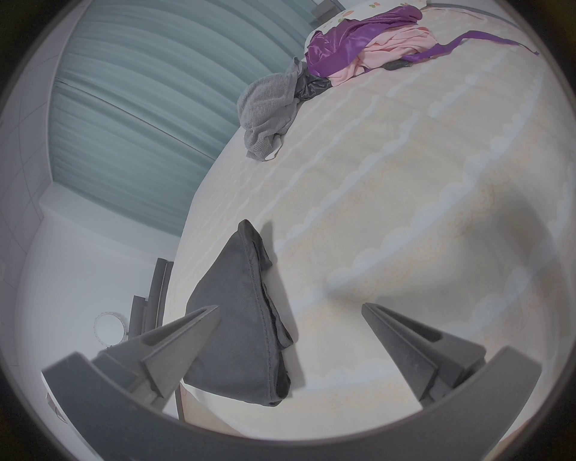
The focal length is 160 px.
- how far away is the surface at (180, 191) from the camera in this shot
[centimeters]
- It's about 165.6 cm away.
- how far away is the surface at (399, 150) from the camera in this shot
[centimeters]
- It's about 11.8 cm away.
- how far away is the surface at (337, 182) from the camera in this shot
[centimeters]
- It's about 16.3 cm away.
